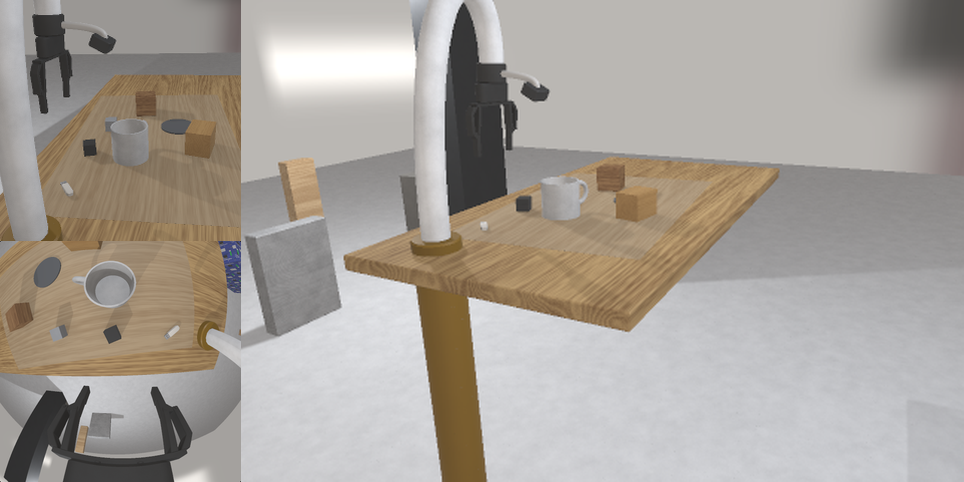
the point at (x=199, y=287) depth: 17.6 centimeters
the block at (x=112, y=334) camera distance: 21.4 centimeters
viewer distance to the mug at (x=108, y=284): 18.5 centimeters
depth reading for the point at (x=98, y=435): 112.9 centimeters
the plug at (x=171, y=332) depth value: 23.1 centimeters
